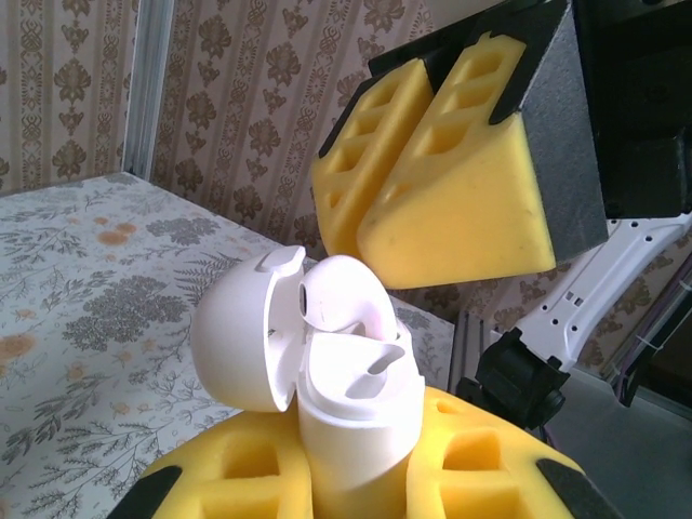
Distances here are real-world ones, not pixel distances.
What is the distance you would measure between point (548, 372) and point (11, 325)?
550 mm

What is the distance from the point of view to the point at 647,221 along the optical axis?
0.402 metres

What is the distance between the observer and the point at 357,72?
2.327ft

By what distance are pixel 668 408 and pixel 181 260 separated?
34.39 inches

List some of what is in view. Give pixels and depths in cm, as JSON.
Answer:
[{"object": "charging case", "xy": [351, 378], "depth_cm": 6.8}]

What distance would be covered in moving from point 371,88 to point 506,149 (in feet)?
0.209

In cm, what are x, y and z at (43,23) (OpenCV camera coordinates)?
(-44.6, -34.6, 60.9)

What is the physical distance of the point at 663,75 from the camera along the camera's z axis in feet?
0.345

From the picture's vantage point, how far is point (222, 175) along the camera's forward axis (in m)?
0.852

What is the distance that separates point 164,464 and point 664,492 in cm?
71.4

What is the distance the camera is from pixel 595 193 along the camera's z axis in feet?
0.340

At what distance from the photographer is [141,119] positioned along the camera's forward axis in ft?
2.741

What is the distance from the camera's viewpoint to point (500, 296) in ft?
2.529

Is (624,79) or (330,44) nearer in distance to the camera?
(624,79)

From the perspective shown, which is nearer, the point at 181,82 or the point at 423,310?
the point at 423,310

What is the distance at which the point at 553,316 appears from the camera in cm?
43.0

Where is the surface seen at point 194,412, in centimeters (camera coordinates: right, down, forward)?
(-15.4, 15.1, 41.4)

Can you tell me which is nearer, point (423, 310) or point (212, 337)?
point (212, 337)
